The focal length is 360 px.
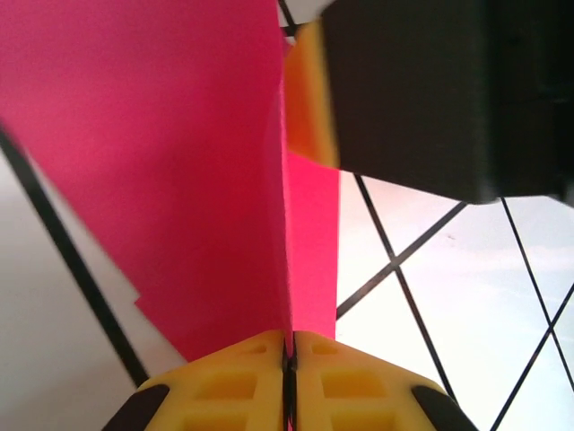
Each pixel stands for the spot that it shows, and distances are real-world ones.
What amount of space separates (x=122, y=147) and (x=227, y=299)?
0.051 meters

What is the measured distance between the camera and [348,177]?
13.8 centimetres

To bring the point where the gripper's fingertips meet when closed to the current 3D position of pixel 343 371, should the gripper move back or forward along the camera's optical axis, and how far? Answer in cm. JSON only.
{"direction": "back", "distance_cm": 2.4}

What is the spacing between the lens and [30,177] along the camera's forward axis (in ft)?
0.274

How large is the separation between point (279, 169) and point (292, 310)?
0.046 metres

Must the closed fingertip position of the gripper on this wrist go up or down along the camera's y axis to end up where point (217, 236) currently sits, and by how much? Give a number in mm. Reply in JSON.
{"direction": "up", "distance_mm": 29}

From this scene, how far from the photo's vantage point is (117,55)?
9.7 cm

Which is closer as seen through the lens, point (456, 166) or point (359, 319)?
point (456, 166)

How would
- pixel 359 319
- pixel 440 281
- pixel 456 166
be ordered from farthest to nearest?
pixel 440 281, pixel 359 319, pixel 456 166

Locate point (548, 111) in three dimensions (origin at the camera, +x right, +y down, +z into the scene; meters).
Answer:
(0.052, -0.021, 0.069)

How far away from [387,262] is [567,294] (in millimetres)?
172

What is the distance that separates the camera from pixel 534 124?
71 millimetres

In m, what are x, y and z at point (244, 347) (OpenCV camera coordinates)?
(-0.009, 0.029, 0.079)

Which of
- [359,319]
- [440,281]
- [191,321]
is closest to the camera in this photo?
[191,321]

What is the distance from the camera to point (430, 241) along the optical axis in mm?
161

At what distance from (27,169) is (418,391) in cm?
9.7

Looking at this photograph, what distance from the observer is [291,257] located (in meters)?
0.118

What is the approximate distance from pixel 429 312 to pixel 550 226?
14.0 cm

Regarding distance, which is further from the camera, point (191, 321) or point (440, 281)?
point (440, 281)

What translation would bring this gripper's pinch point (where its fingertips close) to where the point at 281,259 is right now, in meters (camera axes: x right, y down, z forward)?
(-0.003, -0.021, 0.019)

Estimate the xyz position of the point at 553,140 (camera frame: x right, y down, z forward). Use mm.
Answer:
(54, -15, 71)

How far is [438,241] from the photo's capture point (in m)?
0.164

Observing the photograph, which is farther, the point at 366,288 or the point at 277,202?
the point at 366,288

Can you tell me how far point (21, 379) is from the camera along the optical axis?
3.07 inches

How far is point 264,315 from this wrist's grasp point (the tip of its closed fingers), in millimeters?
17

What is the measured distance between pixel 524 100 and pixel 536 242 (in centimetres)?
18.7

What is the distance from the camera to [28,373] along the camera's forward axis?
79 millimetres
